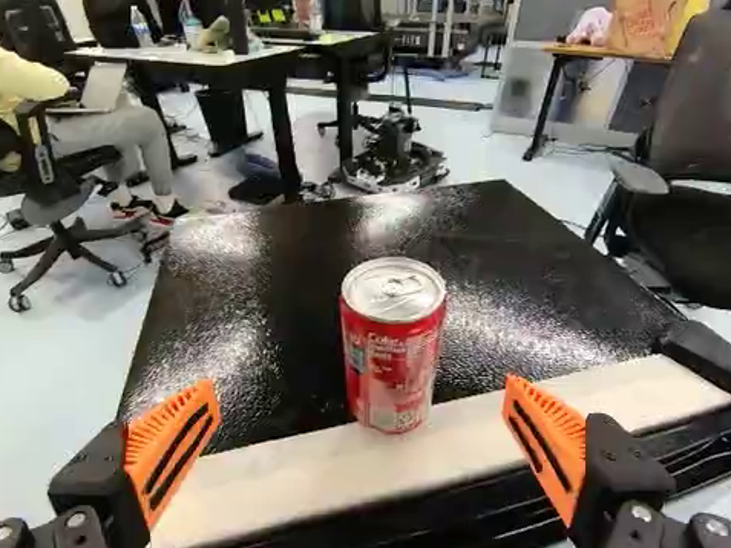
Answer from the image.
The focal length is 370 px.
The picture puts the red drink can at (391, 346) at a depth of 7.1 inches.
Of the office chair at (722, 153) and the spot at (463, 542), the one farther from the camera is the office chair at (722, 153).
Of the two, the spot at (563, 343) and the spot at (419, 245), the one nearest the camera is the spot at (563, 343).
In camera coordinates, the spot at (190, 166) has a depth of 113.5 inches.
The range from the camera to the spot at (639, 496) is 4.3 inches.
Looking through the camera, the spot at (578, 158) is about 114.4 inches away.
